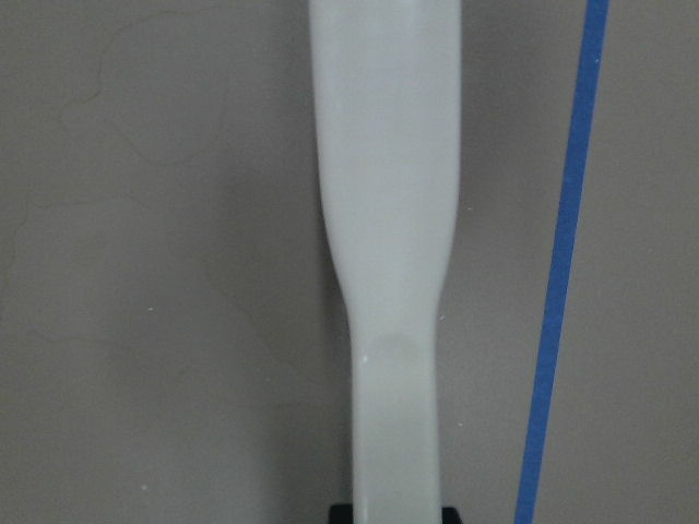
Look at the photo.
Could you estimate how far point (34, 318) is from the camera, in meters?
It's about 0.261 meters away.

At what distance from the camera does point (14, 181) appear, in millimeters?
It's about 248 millimeters away.

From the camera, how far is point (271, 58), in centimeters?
About 23.5 centimeters from the camera.

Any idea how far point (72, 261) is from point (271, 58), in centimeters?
The distance is about 14.2 centimeters.

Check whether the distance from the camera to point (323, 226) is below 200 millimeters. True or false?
false

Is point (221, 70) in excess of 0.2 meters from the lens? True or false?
true

